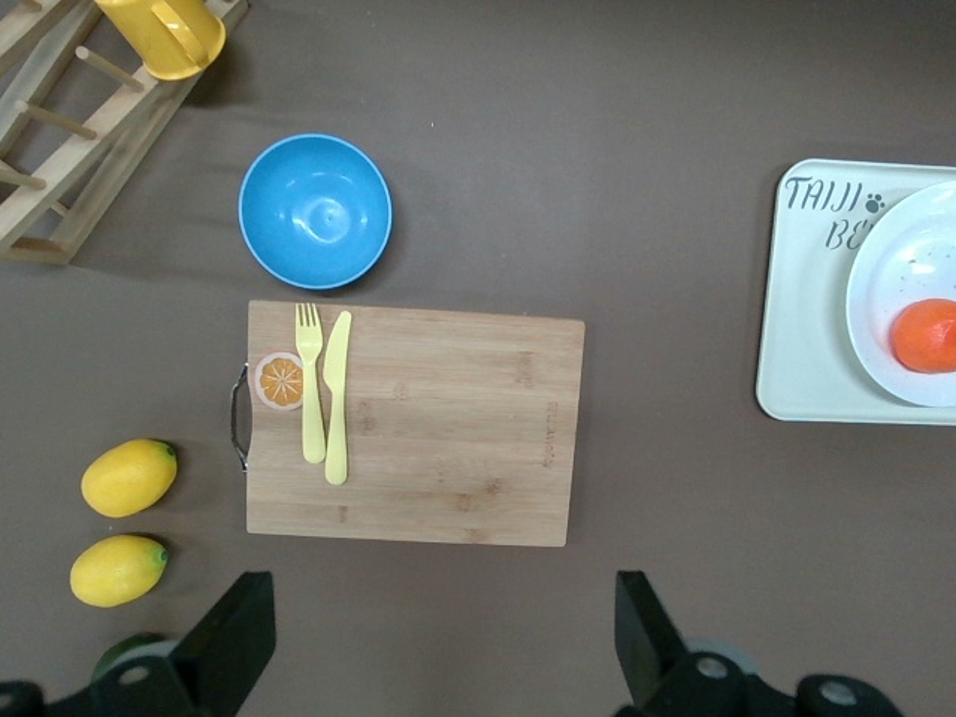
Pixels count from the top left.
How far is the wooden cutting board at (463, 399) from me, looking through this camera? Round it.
About 58 cm.

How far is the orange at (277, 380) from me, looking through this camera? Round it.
About 57 cm.

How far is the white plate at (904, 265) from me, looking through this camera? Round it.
About 60 cm.

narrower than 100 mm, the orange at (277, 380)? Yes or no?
yes

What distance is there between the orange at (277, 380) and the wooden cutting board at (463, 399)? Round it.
~18 cm

